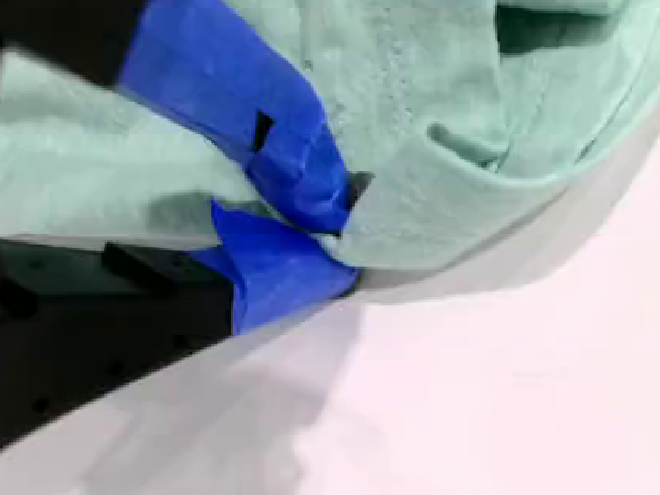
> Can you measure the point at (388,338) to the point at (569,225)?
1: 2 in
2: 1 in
1: 2 in
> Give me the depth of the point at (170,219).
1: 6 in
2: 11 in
1: 6 in
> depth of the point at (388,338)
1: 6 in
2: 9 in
1: 6 in
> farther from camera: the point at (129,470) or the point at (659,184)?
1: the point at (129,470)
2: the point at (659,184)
1: the point at (129,470)
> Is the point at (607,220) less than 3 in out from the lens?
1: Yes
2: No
2: No
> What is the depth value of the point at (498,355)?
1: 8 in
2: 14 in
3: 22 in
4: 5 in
4: 5 in
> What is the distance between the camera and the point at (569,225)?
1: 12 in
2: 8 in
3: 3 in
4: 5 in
4: 5 in
